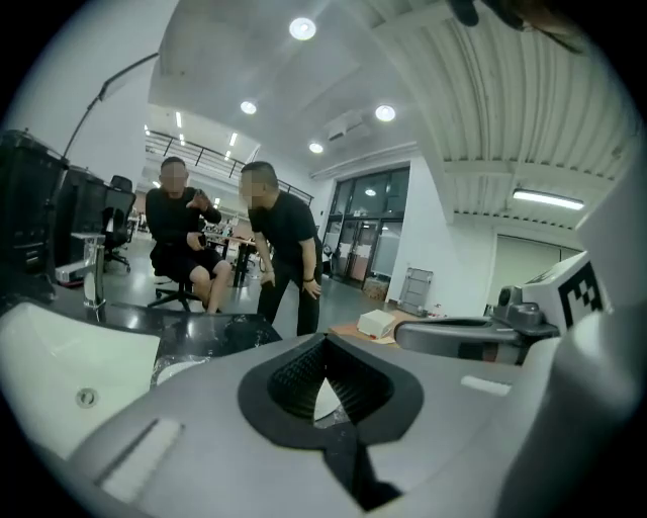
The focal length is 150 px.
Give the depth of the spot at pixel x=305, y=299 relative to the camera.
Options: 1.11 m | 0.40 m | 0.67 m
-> 1.11 m
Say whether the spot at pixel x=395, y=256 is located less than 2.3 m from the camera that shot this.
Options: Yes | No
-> No
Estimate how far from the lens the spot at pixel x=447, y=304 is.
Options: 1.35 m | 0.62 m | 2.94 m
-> 2.94 m
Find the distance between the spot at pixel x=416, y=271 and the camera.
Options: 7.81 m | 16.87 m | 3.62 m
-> 3.62 m
